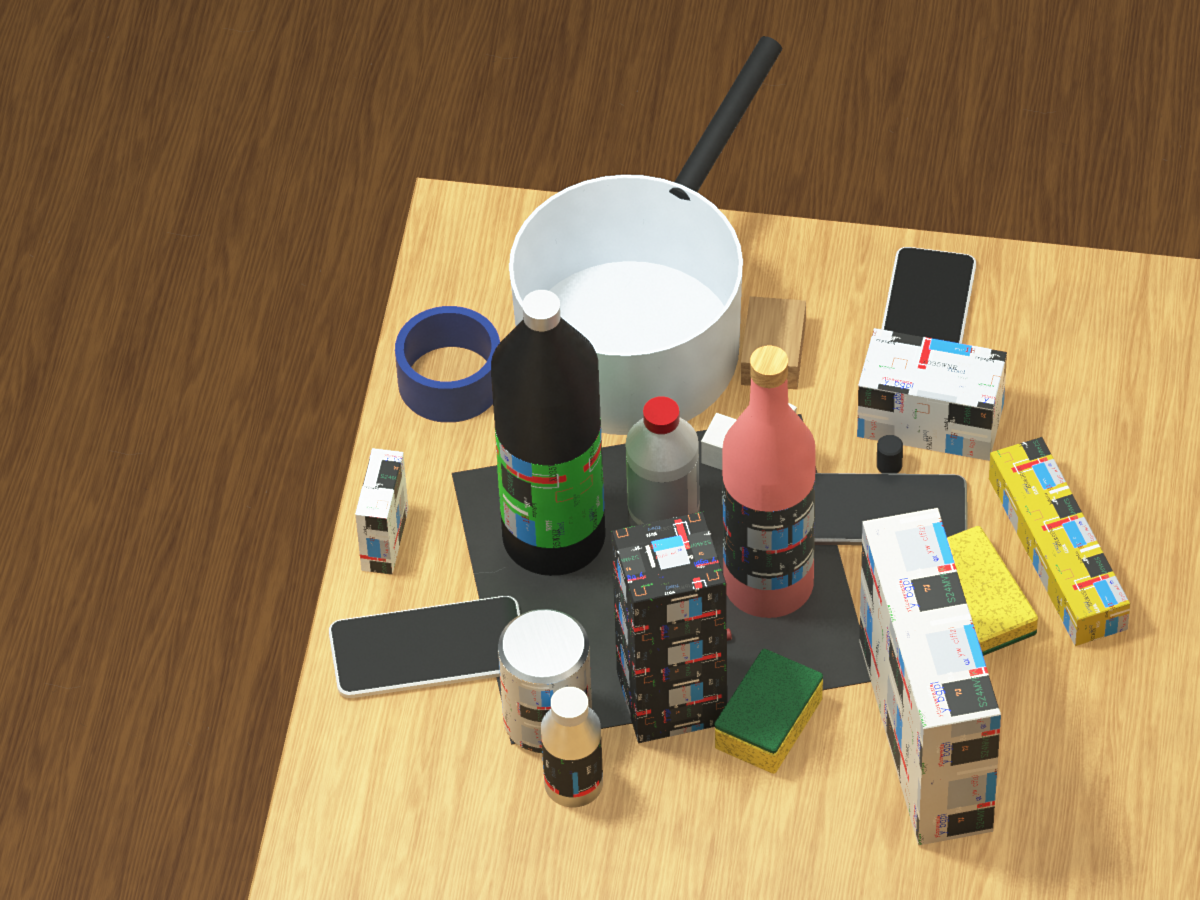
### What is the Euclidean distance between the pot at <647, 272> and the cylinder at <889, 454>?
1 ft

### What is the Euclidean distance between point <264, 233> and the bottle at <768, 497>?
5 ft

### What is the Euclidean distance between point <753, 875> and point <698, 277>?
2 ft

